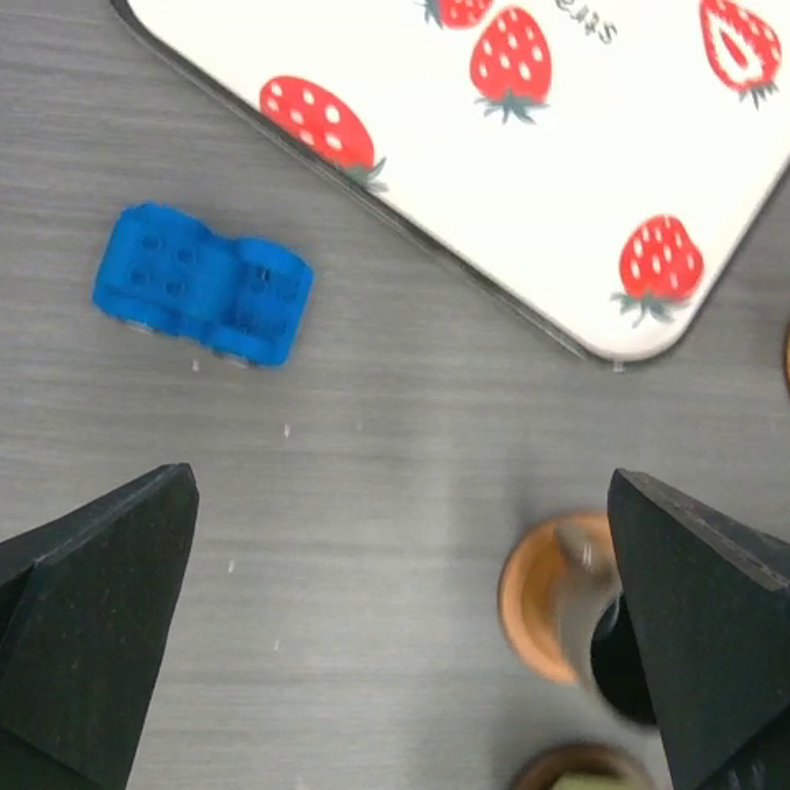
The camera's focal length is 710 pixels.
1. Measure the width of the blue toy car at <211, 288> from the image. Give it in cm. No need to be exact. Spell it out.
five centimetres
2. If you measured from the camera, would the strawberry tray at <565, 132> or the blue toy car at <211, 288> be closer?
the blue toy car
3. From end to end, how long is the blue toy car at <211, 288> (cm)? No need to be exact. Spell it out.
nine centimetres
